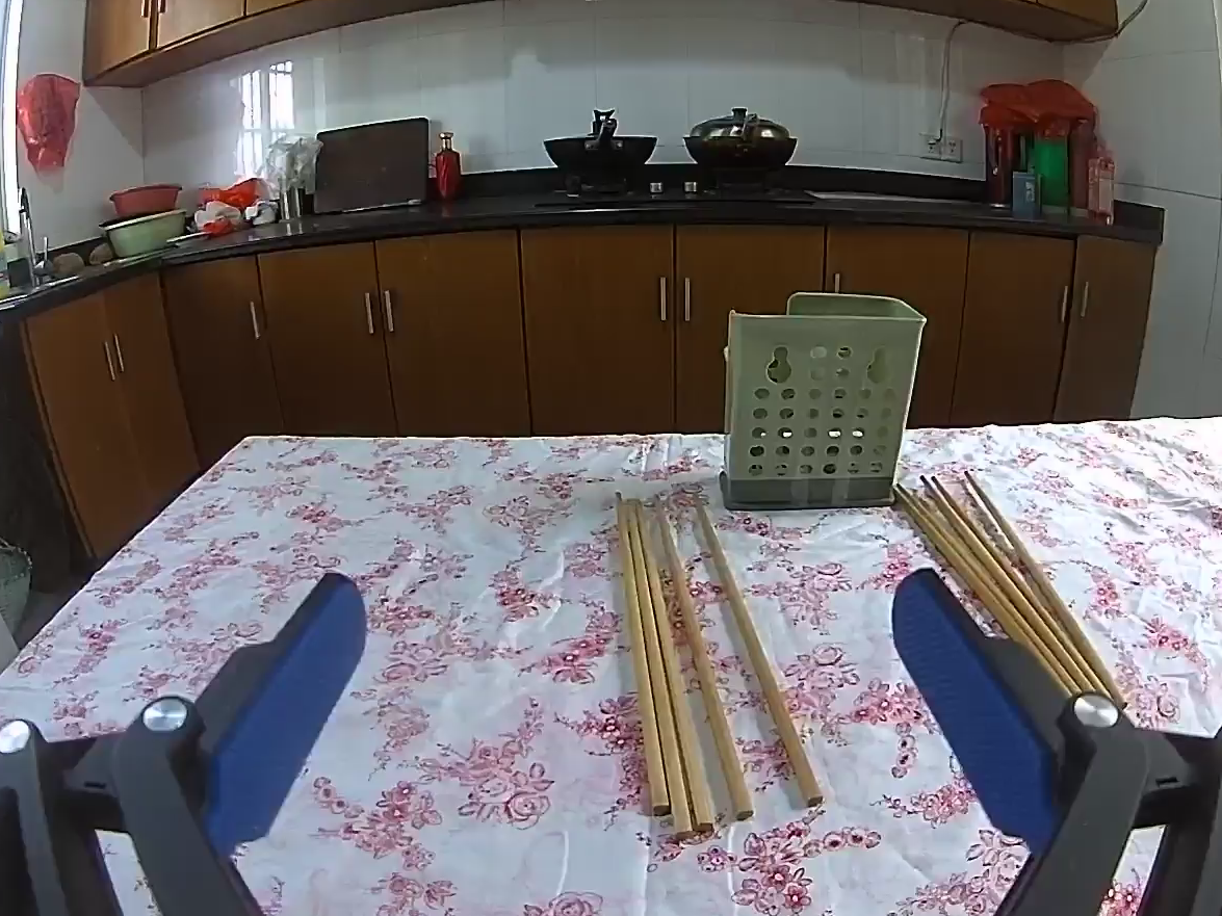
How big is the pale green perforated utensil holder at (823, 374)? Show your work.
Real size ≈ 15.8 cm
Opposite edges: (818, 506), (828, 293)
Apparent size = sqrt((828 - 818)^2 + (506 - 293)^2) = 213 px
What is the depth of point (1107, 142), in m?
1.66
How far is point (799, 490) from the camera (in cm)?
45.0
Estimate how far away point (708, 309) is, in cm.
159.3
